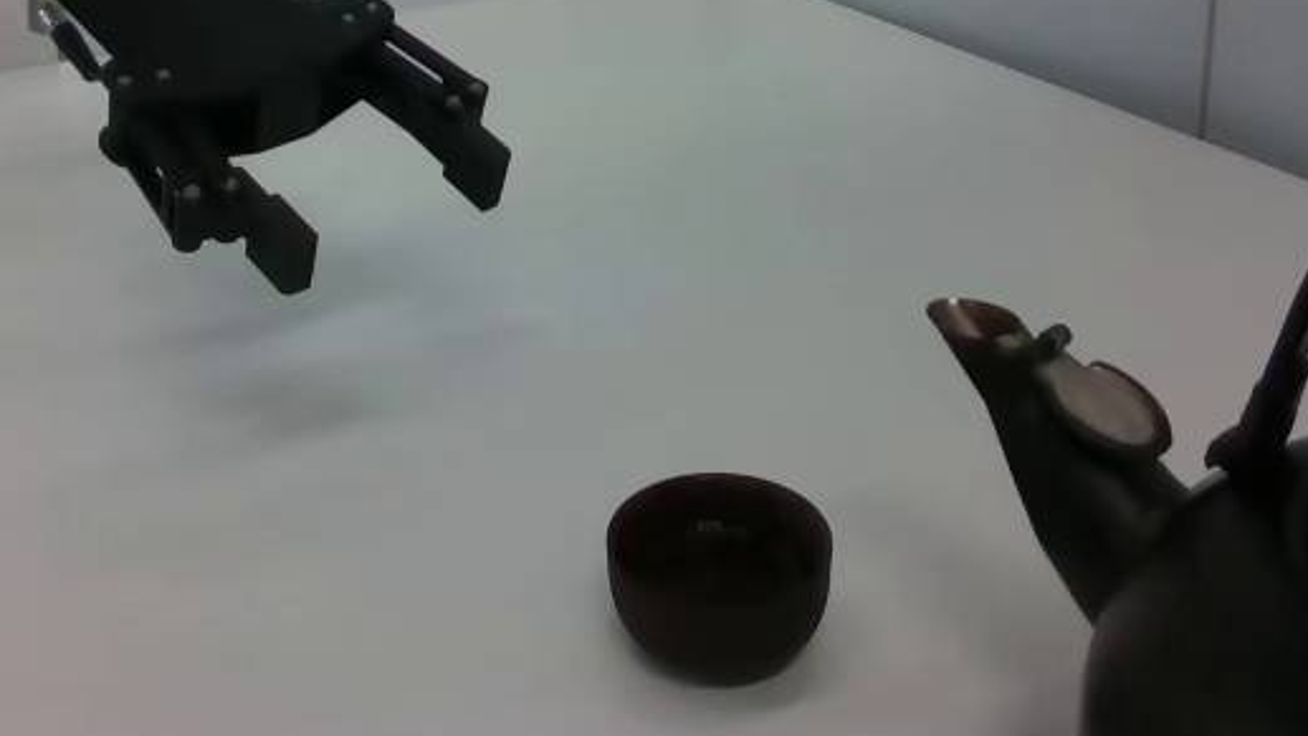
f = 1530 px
[INFO] the teacup distance from lens: 14.3 inches
